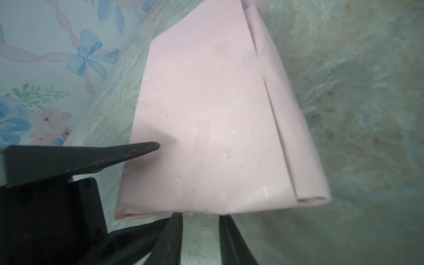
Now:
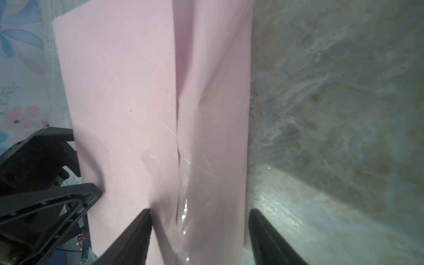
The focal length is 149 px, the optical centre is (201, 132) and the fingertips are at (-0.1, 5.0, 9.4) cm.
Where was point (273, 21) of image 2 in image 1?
[296, 55]
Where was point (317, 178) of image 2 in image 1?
[341, 151]
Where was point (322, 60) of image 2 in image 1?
[331, 72]
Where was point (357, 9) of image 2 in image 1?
[349, 49]
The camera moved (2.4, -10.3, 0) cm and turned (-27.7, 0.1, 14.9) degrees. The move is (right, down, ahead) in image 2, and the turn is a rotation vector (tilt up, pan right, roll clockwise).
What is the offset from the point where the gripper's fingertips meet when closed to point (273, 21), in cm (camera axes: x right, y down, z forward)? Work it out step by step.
In image 1: (296, 55)
Lens distortion: small
Corrected for the turn = (296, 55) rotated by (27.7, -0.1, -14.9) degrees = (305, -126)
Disparity in y = -126 - 21 = -147 px
Pixels from centre = -126 - 132 = -258 px
Depth = (focal length * move down - pixels from centre * move ahead) / disparity = (149 * (-10.3) - (-258) * 0) / (-147) = (-1534.7 - 0) / (-147) = -1534.7 / (-147) = 10.4 cm
Right of the camera: about 5.1 cm
Down from the camera: about -7.3 cm
From the fingertips = (right, down, depth) - fingertips = (5.1, -7.3, 10.4) - (-0.1, 5.0, 9.4) = (5.2, -12.3, 1.0) cm
Between the fingers? no
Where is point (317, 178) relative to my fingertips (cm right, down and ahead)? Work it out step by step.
In image 1: (341, 151)
Lens distortion: small
Corrected for the turn = (341, 151) rotated by (27.7, -0.1, -14.9) degrees = (348, 34)
Disparity in y = 34 - 178 = -144 px
Pixels from centre = 34 - 132 = -98 px
Depth = (focal length * move down - pixels from centre * move ahead) / disparity = (149 * (-10.3) - (-98) * 0) / (-144) = (-1534.7 - 0) / (-144) = -1534.7 / (-144) = 10.7 cm
Right of the camera: about 8.4 cm
Down from the camera: about 3.1 cm
From the fingertips = (right, down, depth) - fingertips = (8.4, 3.1, 10.7) - (-0.1, 5.0, 9.4) = (8.5, -1.9, 1.3) cm
Between the fingers? no
